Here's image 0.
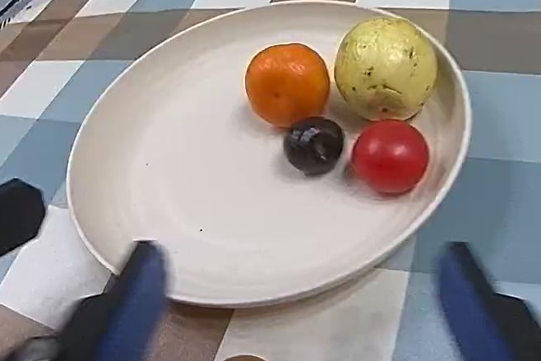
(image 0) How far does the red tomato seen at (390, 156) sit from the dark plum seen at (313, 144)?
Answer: Around 3.9 cm
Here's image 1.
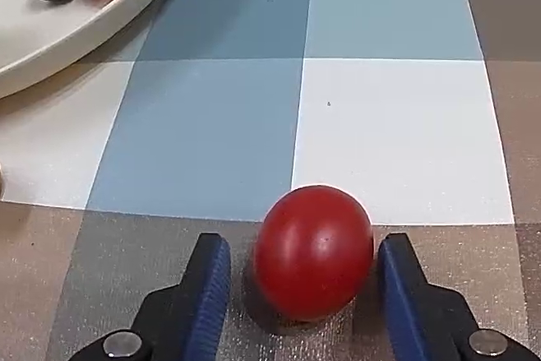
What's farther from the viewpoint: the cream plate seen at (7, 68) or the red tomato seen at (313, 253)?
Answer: The cream plate
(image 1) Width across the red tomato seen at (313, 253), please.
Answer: Around 3.1 cm
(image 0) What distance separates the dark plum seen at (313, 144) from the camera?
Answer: Around 24.3 cm
